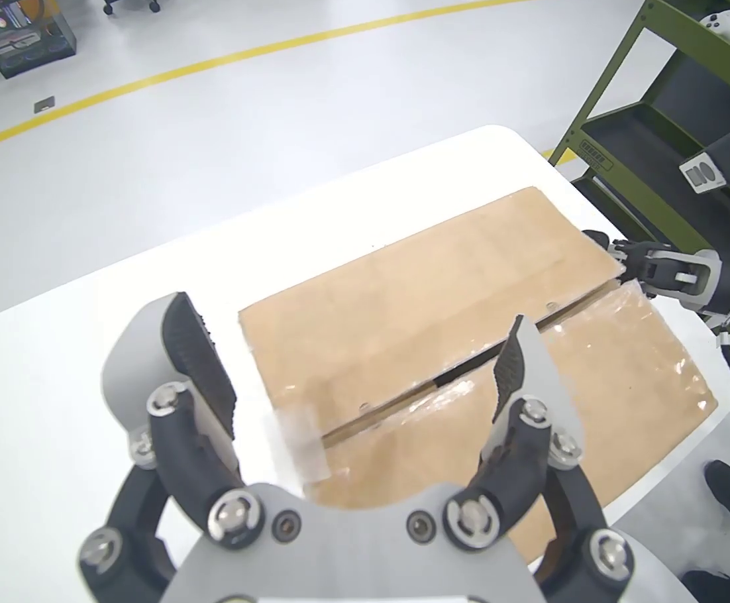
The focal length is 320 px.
### How far is the surface at (112, 493) from me, looking through this camera? A rough figure will do.
around 13in

### Distance of the box at (422, 295) relative to the surface at (377, 142)? A rough figure will do.
around 59in

### Estimate depth: the box at (422, 295). A rough figure will do.
around 10in

### Find the depth of the surface at (193, 279). A rough figure will do.
around 18in

